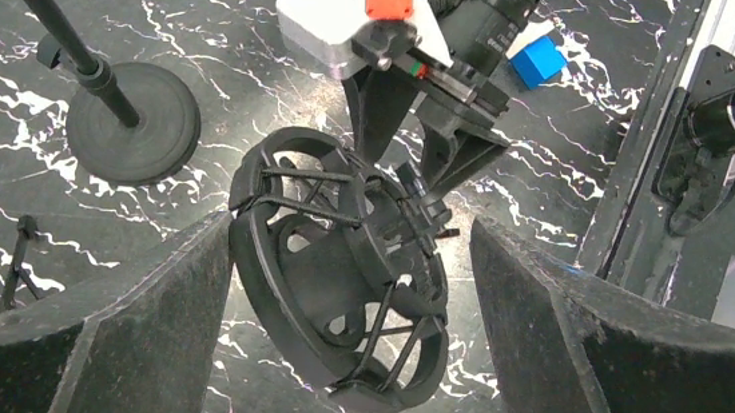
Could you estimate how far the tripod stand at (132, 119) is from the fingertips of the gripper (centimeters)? 36.3 centimeters.
